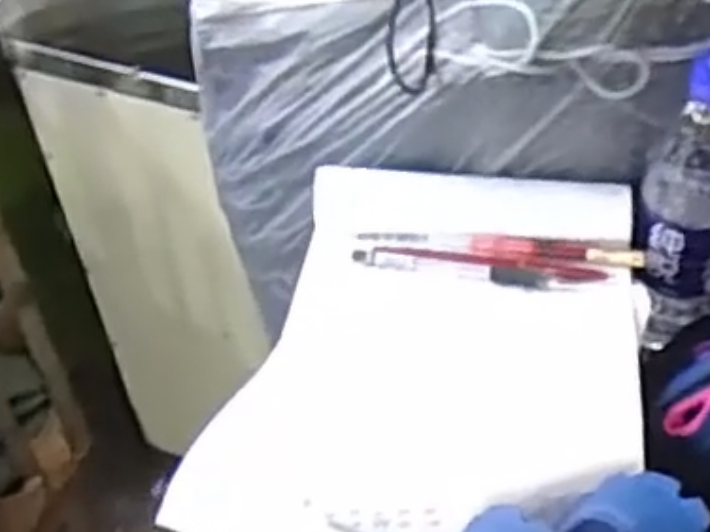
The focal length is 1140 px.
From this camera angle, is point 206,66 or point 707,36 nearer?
point 707,36

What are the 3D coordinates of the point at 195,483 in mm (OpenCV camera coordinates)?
(-79, 109, 597)

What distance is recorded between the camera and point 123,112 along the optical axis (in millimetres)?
1154

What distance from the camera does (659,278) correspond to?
0.683 meters

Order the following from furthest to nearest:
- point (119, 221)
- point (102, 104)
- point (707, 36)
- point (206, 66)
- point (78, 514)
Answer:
1. point (78, 514)
2. point (119, 221)
3. point (102, 104)
4. point (206, 66)
5. point (707, 36)

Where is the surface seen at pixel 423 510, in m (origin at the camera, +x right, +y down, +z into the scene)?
(0.036, 0.124, 0.588)

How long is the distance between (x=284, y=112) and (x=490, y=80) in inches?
7.10

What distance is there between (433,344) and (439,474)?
79 millimetres

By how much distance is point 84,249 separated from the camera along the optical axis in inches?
52.64

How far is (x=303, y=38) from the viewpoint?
0.733 metres

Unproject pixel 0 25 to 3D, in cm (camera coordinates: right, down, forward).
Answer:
(-34.1, -23.5, 114.1)

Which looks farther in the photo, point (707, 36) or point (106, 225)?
point (106, 225)

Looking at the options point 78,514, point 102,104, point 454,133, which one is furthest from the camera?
point 78,514

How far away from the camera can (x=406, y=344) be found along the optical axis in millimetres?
643

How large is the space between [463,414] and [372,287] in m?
0.102

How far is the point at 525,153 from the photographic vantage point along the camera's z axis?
68.4 centimetres

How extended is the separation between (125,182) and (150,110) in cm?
9.1

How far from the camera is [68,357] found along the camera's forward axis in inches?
58.08

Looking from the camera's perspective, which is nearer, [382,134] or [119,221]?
[382,134]

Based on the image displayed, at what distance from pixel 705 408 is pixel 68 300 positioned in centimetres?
100.0

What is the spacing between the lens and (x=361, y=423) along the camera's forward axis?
61.3cm

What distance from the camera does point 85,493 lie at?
1.534 meters

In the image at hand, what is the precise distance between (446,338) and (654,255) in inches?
5.42
